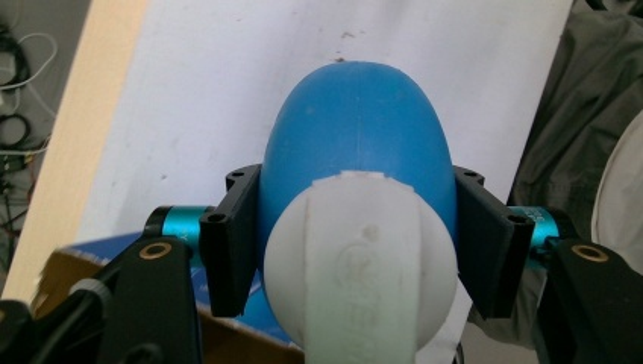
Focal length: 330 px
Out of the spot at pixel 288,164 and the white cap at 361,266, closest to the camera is the white cap at 361,266.
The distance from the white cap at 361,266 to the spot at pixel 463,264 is 4.8 centimeters.
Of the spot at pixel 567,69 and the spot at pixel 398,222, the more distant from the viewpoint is the spot at pixel 567,69.
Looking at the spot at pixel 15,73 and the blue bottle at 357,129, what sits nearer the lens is the blue bottle at 357,129.
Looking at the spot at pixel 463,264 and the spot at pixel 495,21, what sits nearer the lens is the spot at pixel 463,264.
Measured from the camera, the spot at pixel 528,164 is 43.4 centimeters away.
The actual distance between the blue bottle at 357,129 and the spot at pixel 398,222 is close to 2.9 centimeters.
